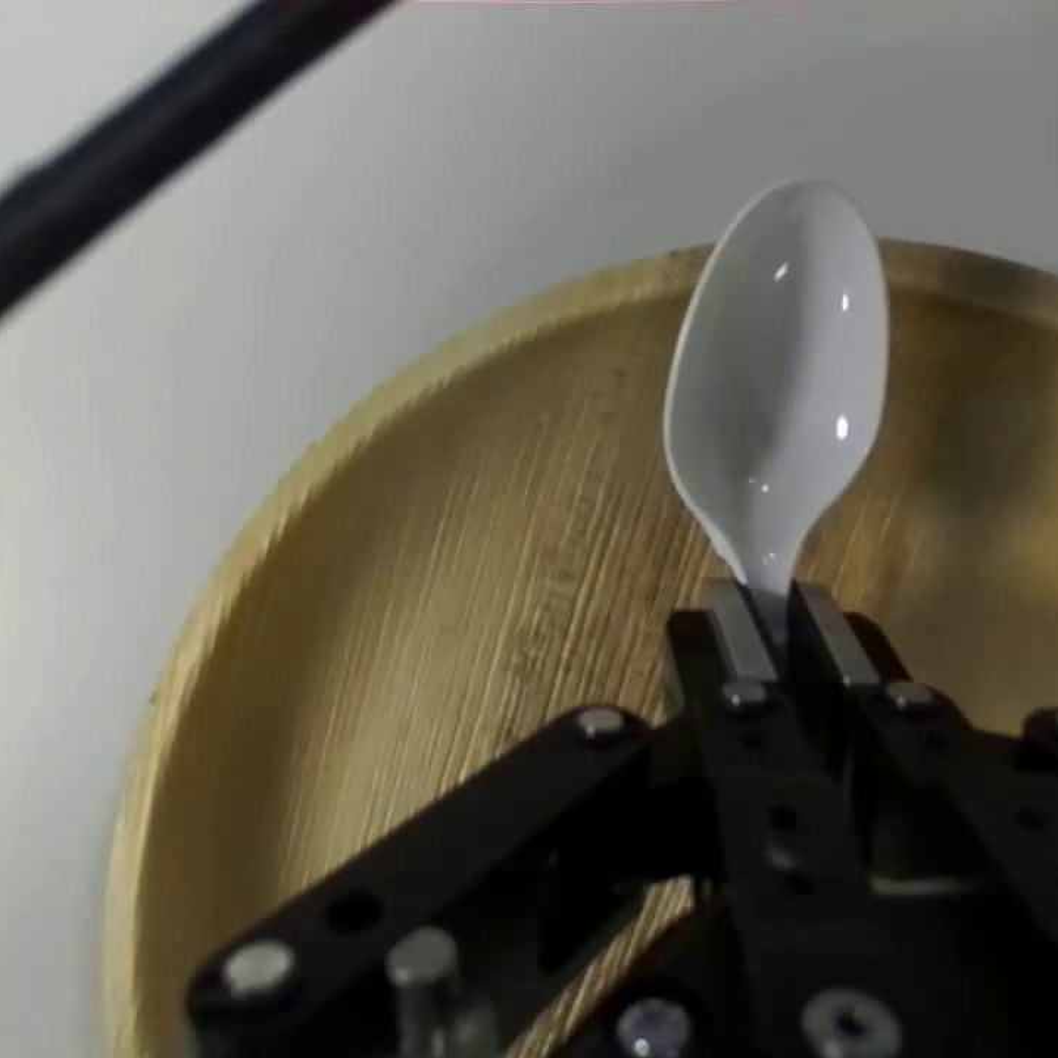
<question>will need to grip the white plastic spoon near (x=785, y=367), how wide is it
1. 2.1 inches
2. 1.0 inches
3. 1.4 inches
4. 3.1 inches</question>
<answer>3</answer>
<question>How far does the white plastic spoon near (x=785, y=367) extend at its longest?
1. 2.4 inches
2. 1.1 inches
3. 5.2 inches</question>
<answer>1</answer>
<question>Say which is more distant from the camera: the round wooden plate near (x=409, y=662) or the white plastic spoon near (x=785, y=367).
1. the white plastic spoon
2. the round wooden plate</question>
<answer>2</answer>
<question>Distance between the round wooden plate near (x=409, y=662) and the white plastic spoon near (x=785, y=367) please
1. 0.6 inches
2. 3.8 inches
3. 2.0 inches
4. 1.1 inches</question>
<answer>2</answer>
